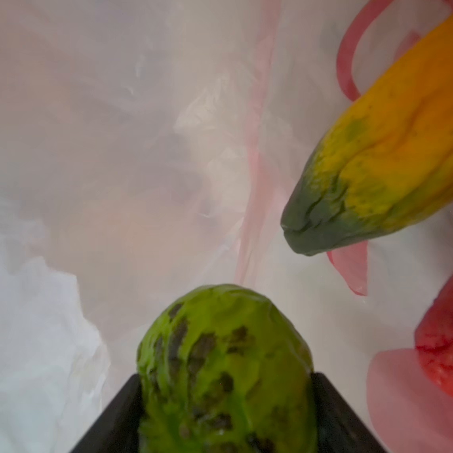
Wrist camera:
Would the fingers be to the left of the mango at (x=431, y=120) in this picture?
Answer:
Yes
Using the mango at (x=431, y=120) as the anchor, which vertical direction in the image is the lime at (x=225, y=375)? Answer up or down.
Answer:
Down
In the wrist camera image, does the lime at (x=225, y=375) need to be moved right or left to be at the mango at (x=431, y=120)?
Answer:
Right
